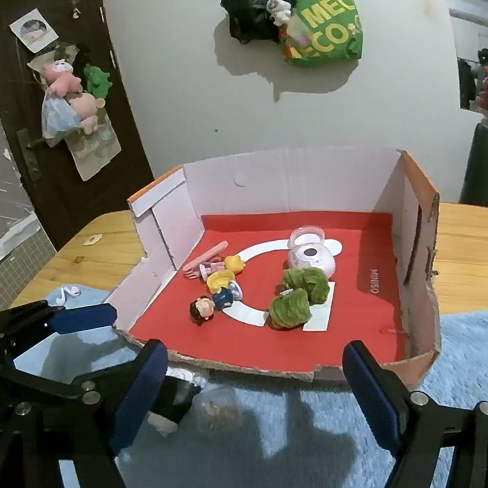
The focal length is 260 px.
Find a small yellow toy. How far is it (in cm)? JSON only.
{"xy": [218, 280], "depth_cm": 27.8}
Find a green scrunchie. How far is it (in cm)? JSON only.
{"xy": [313, 280], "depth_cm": 22.4}
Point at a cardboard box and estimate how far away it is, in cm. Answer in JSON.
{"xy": [353, 182], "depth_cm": 27.2}
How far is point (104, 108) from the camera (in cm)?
105.1
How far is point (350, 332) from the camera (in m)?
0.200
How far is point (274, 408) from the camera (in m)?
0.173
